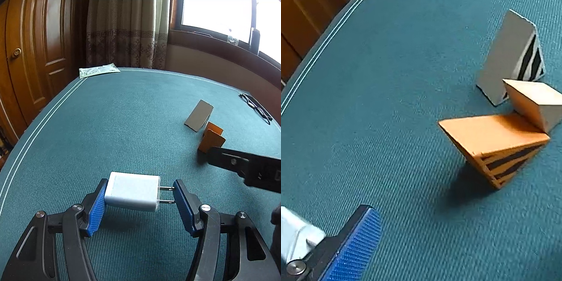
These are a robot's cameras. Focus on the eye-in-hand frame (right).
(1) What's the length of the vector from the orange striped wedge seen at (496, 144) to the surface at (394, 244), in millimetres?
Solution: 86 millimetres
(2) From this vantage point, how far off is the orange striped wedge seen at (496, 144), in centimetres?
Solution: 13 centimetres
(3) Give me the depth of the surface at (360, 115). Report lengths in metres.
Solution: 0.25 metres
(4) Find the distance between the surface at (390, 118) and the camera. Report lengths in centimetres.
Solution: 22 centimetres
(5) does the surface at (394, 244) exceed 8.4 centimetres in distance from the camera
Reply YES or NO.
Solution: YES
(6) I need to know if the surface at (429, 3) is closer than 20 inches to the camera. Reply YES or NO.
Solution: YES
